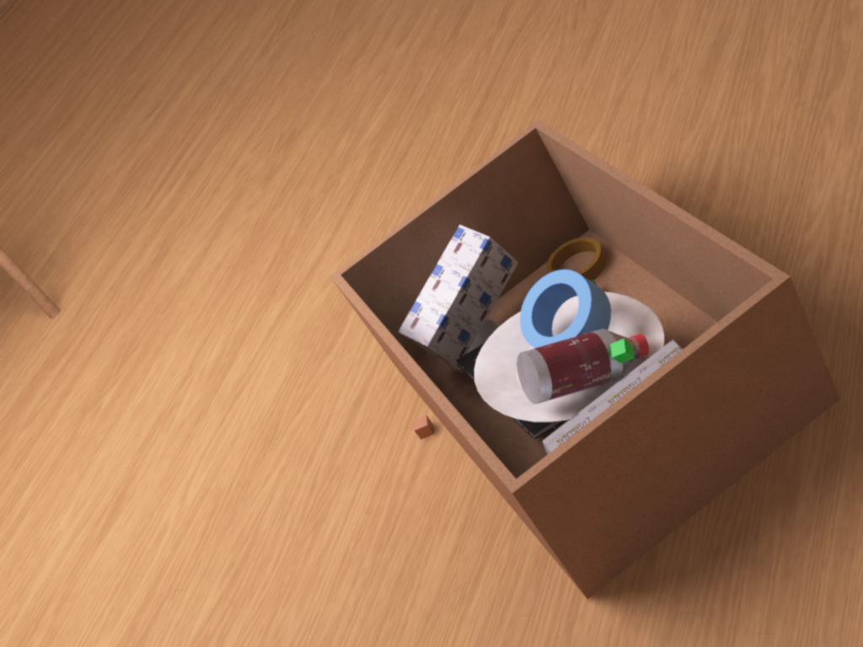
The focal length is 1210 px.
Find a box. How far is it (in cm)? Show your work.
Location: (458, 295)
Opposite edges: (427, 351), (492, 238)
Size in the image = sqrt((492 - 427)^2 + (351 - 238)^2) = 130 px
True size ≈ 19.0 cm
Distance = focal length * true size / size in the image = 1210 * 19.0 / 130 = 176.8 cm
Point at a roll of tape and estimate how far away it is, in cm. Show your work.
Location: (553, 299)
Opposite edges: (520, 315), (605, 294)
Size in the image = sqrt((605 - 520)^2 + (315 - 294)^2) = 88 px
True size ≈ 12.0 cm
Distance = focal length * true size / size in the image = 1210 * 12.0 / 88 = 165.0 cm
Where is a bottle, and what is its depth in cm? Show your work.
Location: (574, 365)
Opposite edges: (520, 380), (647, 343)
Size in the image = sqrt((647 - 520)^2 + (380 - 343)^2) = 132 px
True size ≈ 17.2 cm
Distance = focal length * true size / size in the image = 1210 * 17.2 / 132 = 157.7 cm
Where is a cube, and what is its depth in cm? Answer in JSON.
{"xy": [622, 350], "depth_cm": 148.9}
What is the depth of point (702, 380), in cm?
138.4
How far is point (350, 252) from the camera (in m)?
2.269
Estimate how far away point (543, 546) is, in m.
1.559
